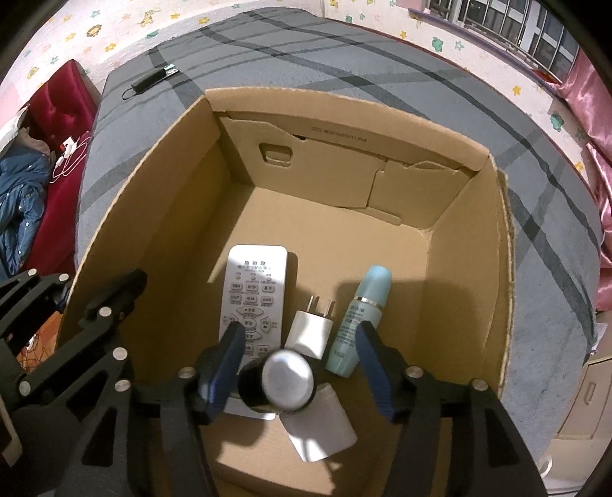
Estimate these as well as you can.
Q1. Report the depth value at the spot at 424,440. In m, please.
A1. 0.044 meters or so.

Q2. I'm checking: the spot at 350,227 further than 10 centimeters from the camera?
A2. Yep.

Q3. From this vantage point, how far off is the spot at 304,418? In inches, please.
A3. Around 5.2 inches.

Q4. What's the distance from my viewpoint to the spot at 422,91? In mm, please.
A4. That's 362 millimeters.

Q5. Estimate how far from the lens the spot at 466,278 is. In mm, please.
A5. Its depth is about 124 millimeters.

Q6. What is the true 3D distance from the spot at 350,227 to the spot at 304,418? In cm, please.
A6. It's about 16.6 centimeters.

